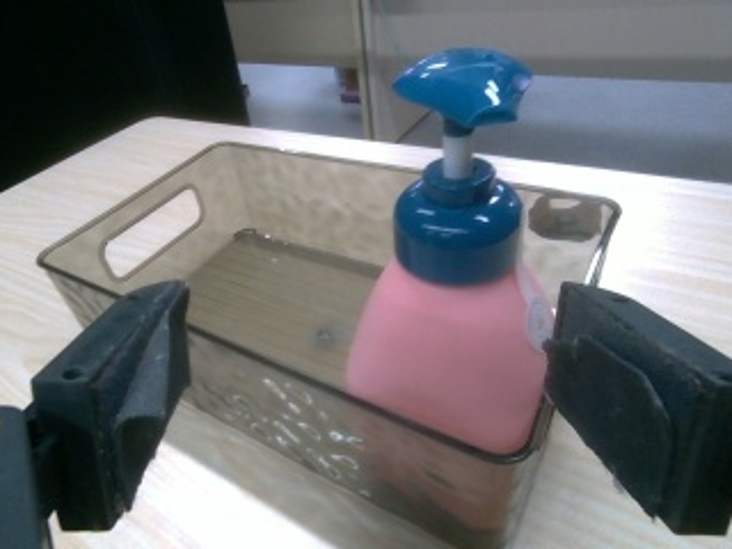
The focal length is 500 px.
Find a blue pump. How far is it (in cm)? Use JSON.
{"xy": [458, 209], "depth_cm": 13.8}
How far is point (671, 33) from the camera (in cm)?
130.6
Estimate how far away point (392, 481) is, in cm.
19.0
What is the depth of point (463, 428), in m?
0.152
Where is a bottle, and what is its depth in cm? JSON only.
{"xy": [444, 367], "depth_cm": 14.9}
